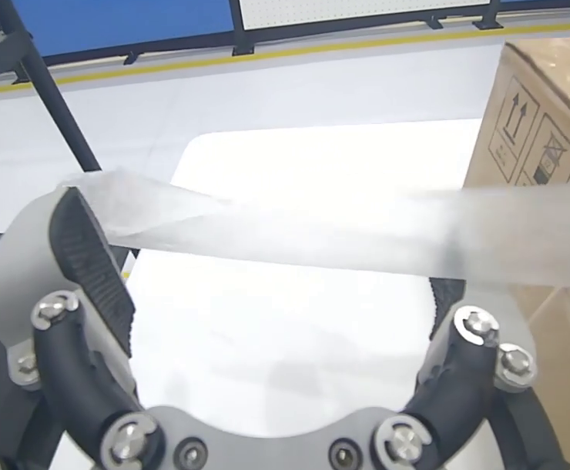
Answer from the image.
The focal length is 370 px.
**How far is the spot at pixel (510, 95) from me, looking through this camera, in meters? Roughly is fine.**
about 0.19 m

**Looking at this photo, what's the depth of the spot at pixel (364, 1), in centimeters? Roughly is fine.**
about 198 cm

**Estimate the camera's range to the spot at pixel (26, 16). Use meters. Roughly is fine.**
about 1.87 m

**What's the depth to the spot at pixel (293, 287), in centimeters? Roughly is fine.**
about 30 cm

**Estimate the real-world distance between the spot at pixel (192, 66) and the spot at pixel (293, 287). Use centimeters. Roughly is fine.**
about 209 cm

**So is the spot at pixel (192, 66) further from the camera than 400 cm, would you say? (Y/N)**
N

